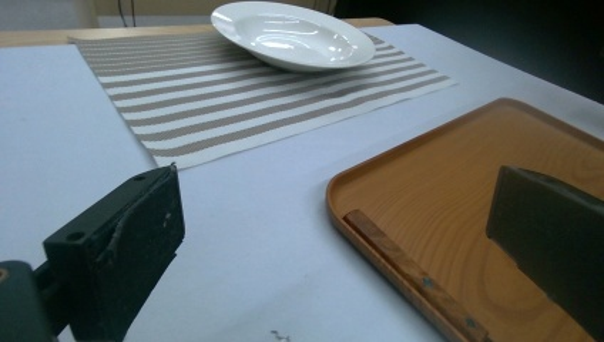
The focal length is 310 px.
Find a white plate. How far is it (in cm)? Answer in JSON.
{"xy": [292, 36], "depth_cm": 44.7}
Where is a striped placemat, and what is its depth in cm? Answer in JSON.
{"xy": [208, 103], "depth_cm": 29.0}
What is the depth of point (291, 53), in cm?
40.8
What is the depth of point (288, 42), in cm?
43.5
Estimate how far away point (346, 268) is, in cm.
18.6
